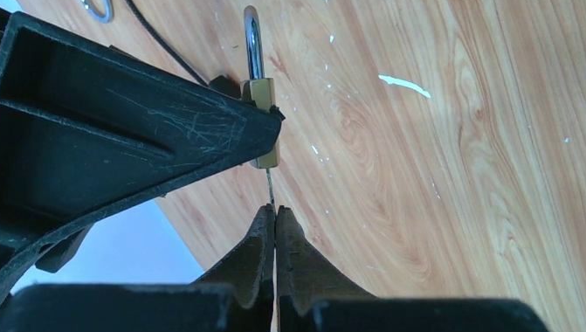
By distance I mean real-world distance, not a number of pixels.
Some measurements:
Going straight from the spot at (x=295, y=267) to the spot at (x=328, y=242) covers 308 millimeters.
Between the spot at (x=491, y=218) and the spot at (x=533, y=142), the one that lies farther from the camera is the spot at (x=491, y=218).
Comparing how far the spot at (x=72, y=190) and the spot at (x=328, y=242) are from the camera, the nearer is the spot at (x=72, y=190).
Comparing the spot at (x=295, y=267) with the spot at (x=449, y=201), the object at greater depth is the spot at (x=449, y=201).
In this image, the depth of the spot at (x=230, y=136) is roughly 122 millimeters.
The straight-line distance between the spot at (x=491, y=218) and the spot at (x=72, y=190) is 233 millimeters.
